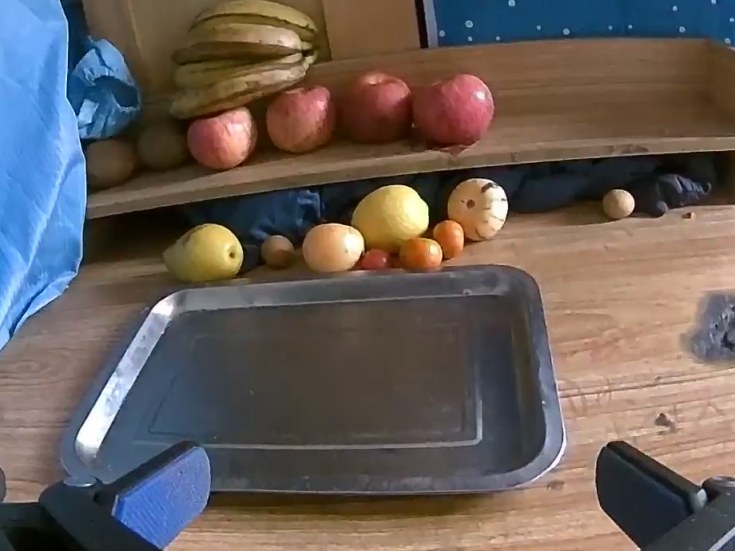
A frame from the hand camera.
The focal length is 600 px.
- Along the viewing direction, how far away is the small red tomato at x=375, y=259?
- Measured from the camera, the small red tomato at x=375, y=259 is 17.9 inches away.
- How wide does the hand have to open to take the lemon at x=206, y=255?
- The breadth of the lemon at x=206, y=255 is about 1.8 inches.
- Please tell me the depth of the small orange at x=450, y=237 as seen from the camera.
- From the lens, the small orange at x=450, y=237 is about 18.2 inches away.
- Who is nearer to the camera, the lemon at x=206, y=255 or the metal tray at x=366, y=381?
- The nearer to the camera, of the lemon at x=206, y=255 and the metal tray at x=366, y=381, is the metal tray.
